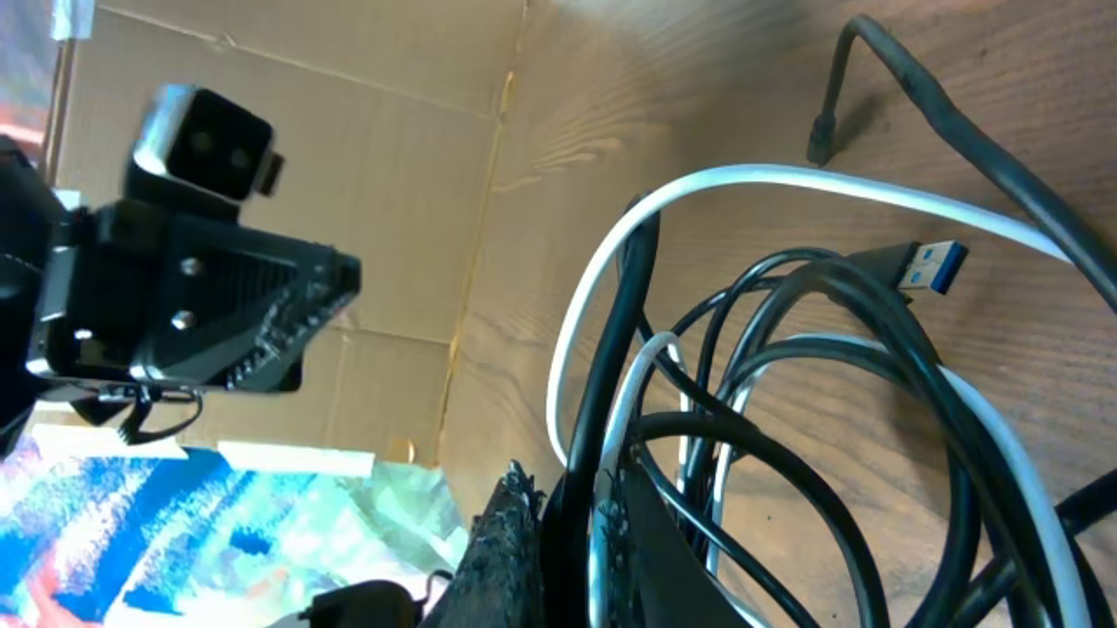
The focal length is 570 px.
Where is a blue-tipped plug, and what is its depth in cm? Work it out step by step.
Pixel: (936, 262)
Endpoints: (913, 257), (953, 277)
Size in the image = sqrt((953 - 913)^2 + (277 - 257)^2) = 45 px
Actual size ≈ 1.5 cm
Depth = focal length * actual size / size in the image = 570 * 1.5 / 45 = 19.0 cm
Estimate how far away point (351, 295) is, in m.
0.210
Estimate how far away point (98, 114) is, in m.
0.767
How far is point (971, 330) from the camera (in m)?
0.181
